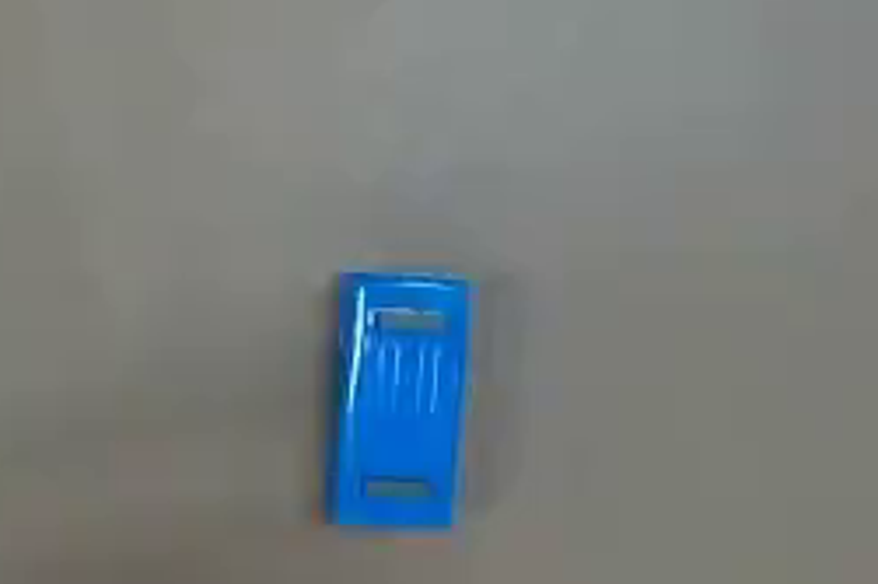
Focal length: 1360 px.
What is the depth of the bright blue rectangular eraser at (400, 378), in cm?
57.7
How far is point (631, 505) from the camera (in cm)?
60.8
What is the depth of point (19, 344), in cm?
60.5
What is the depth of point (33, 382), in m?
0.607
